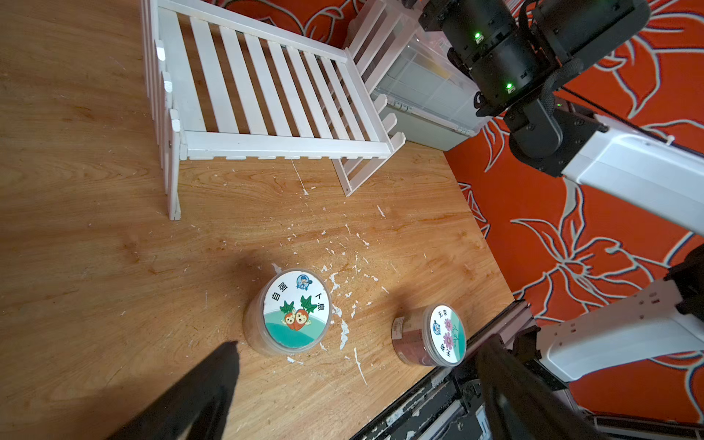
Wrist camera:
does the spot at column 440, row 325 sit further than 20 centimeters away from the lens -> Yes
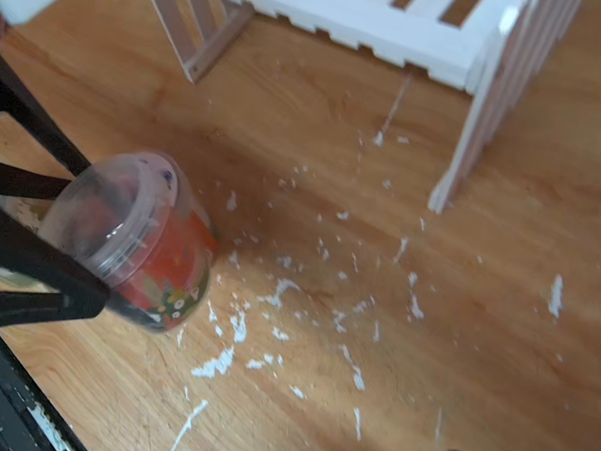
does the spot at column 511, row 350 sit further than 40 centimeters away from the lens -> No
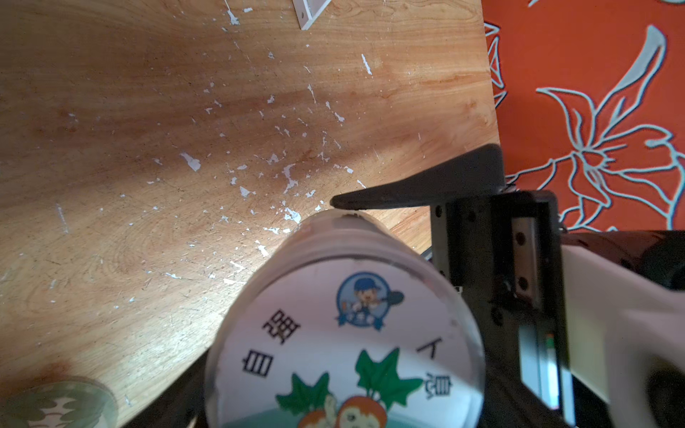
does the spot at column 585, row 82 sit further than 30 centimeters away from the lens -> Yes
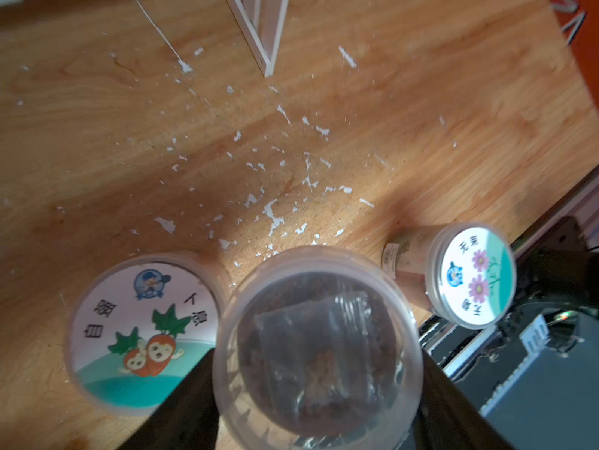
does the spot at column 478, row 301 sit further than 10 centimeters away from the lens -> Yes
